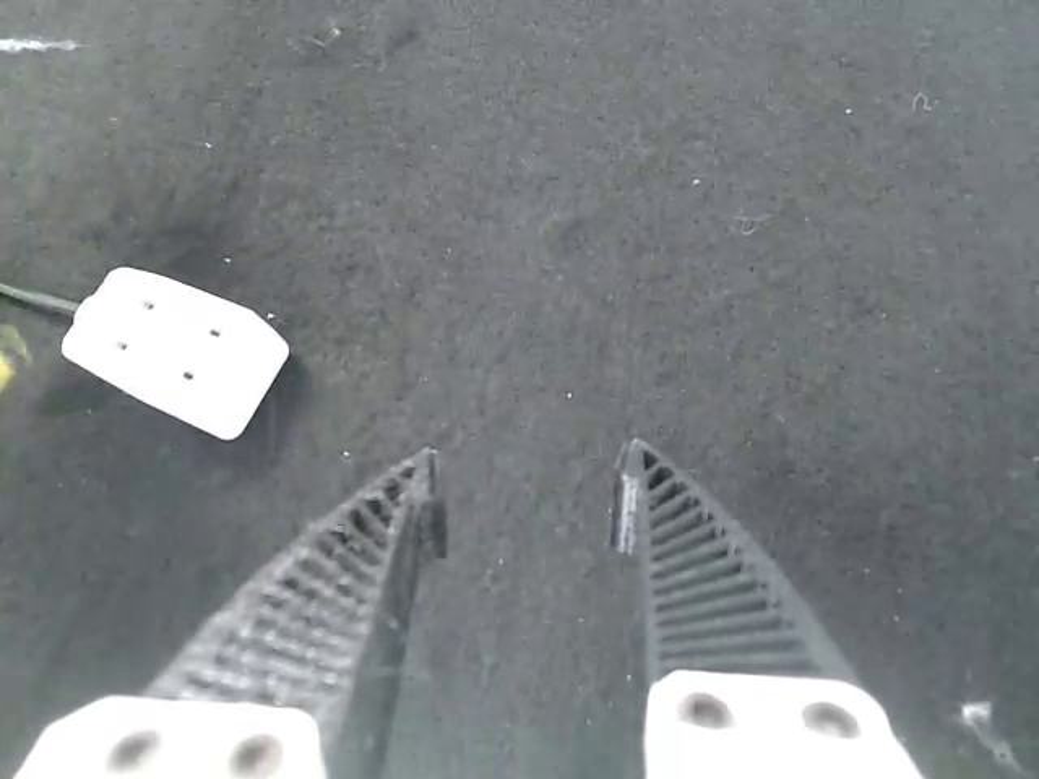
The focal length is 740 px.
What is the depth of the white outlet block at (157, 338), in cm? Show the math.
Physical size ≈ 5.3 cm
Edge pixels: (82, 302), (267, 390)
Apparent size = √((267 − 82)² + (390 − 302)²) = 205 px
Depth = focal length × physical size ÷ apparent size = 740 × 5.3 ÷ 205 = 19.1 cm
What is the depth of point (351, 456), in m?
0.185
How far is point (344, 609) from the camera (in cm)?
9.3
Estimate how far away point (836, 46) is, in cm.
20.8
